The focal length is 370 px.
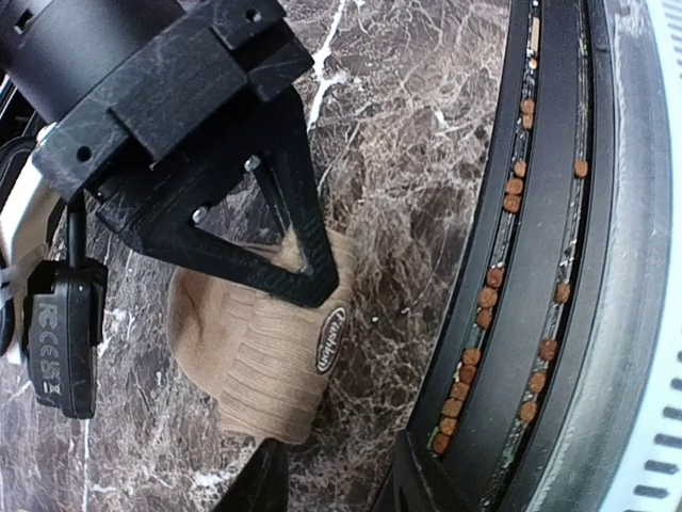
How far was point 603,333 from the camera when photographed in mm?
111

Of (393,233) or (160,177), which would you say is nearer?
(160,177)

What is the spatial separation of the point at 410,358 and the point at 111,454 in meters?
0.210

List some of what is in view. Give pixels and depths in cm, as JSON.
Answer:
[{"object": "black rail", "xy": [550, 267], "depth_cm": 12.9}]

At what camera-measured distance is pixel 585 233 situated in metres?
0.126

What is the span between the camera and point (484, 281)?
14.0 cm

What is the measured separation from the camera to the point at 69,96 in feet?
0.219

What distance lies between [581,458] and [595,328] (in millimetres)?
50

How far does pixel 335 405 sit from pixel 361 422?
0.045ft

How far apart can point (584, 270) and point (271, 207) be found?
0.128 meters

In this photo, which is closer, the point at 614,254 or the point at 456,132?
the point at 614,254

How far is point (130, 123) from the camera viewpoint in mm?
60

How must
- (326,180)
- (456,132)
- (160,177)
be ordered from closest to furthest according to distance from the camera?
(160,177)
(456,132)
(326,180)

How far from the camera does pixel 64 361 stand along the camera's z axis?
0.088 metres

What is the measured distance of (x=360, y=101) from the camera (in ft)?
0.610

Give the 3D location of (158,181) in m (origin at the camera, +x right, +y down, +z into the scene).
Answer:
(-0.046, -0.020, 0.088)

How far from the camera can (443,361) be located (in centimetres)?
13.7

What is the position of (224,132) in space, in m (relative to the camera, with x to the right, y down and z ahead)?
(-0.029, -0.034, 0.093)
